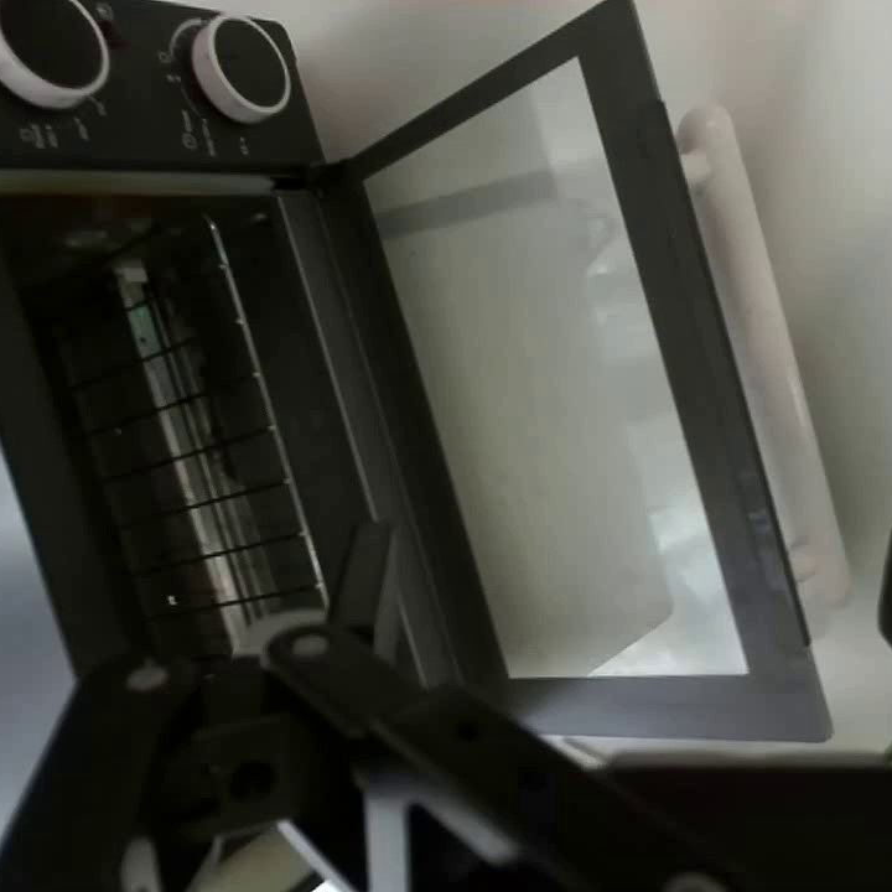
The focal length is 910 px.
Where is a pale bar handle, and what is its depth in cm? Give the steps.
Position in the image: (766, 347)
Opposite edges: (699, 109), (833, 608)
Span in the image = √((833 − 699)² + (608 − 109)²) = 517 px
Actual span ≈ 20.2 cm
Distance = focal length × actual span ÷ span in the image = 910 × 20.2 ÷ 517 = 35.6 cm
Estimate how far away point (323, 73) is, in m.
0.468
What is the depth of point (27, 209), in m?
0.345
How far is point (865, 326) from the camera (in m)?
0.367
